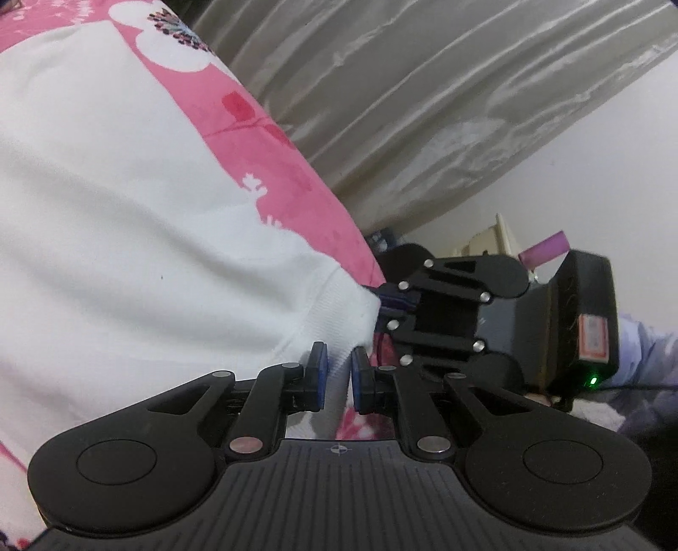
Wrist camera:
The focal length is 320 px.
[INFO] greater camera distance (pixel column 473, row 407, pixel column 286, row 378): pixel column 286, row 378
[INFO] camera range to pixel column 204, row 409 (cm): 7.2
[INFO] farther of pixel column 493, row 303 and pixel column 260, row 63: pixel column 260, row 63
[INFO] camera range to pixel column 235, row 168 (cm): 23.4
[INFO] camera-to-pixel column 364, row 103 distance (cm): 94.2
